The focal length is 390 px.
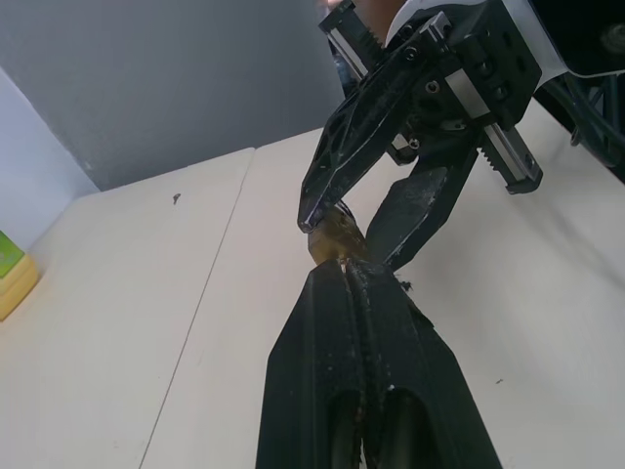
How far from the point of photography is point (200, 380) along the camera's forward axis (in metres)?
0.297

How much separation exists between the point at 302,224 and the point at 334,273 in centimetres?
3.7

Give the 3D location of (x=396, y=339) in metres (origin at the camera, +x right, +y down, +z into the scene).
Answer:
(0.014, 0.017, 0.064)

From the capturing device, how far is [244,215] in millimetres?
454

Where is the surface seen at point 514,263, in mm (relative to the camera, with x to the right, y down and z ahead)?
(145, 19, 276)

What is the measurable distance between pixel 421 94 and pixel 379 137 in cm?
2.8

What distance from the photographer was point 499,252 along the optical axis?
0.941ft

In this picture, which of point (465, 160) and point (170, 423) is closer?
point (465, 160)

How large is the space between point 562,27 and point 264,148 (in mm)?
495

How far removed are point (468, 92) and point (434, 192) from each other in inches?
1.33

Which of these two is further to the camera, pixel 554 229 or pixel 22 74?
pixel 22 74

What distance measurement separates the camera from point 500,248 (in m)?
0.289

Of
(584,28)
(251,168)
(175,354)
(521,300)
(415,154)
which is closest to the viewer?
(584,28)

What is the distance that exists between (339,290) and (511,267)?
24.4 cm

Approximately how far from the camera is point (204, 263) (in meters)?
0.409

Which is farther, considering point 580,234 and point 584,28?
point 580,234

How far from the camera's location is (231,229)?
17.29 inches

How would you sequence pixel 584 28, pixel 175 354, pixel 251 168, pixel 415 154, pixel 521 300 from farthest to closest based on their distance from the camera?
pixel 251 168, pixel 175 354, pixel 521 300, pixel 415 154, pixel 584 28

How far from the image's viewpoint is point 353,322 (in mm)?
67

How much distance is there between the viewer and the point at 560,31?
4.59 inches

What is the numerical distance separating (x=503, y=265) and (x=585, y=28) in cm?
19.2

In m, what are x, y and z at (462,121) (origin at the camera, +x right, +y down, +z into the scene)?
(0.052, -0.040, 0.133)

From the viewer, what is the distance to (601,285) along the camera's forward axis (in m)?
0.242
